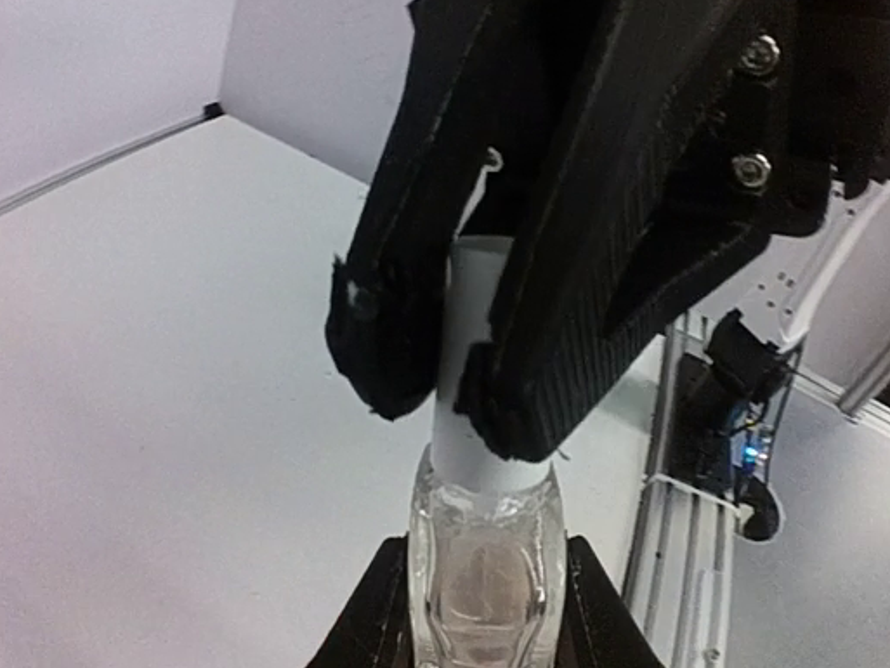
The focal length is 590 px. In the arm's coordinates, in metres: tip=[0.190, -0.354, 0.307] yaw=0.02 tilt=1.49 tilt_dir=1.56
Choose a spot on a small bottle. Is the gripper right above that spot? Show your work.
Small bottle: at (488, 537)
Spot straight below the gripper: (492, 557)
Gap right in the image ≈ -0.009 m
Gap up in the image ≈ -0.012 m (as if seen from straight overhead; perspective puts the point's pixel above the landing spot)
Image right, in the arm's axes = (cos(yaw), sin(yaw)) = (cos(0.02), sin(0.02)) = (1.000, 0.020)
Image up, in the arm's axes = (-sin(yaw), cos(yaw)) = (-0.020, 1.000)
Move = gap right * image right + gap up * image up = -0.009 * (1.000, 0.020) + (-0.012) * (-0.020, 1.000) = (-0.009, -0.012) m
Goal = tip + move = (0.190, -0.354) + (-0.009, -0.012) = (0.181, -0.366) m
Length of the move = sqrt((-0.009)^2 + (-0.012)^2) = 0.015 m
Lined up (within 0.02 m)? 0.015 < 0.02, so yes
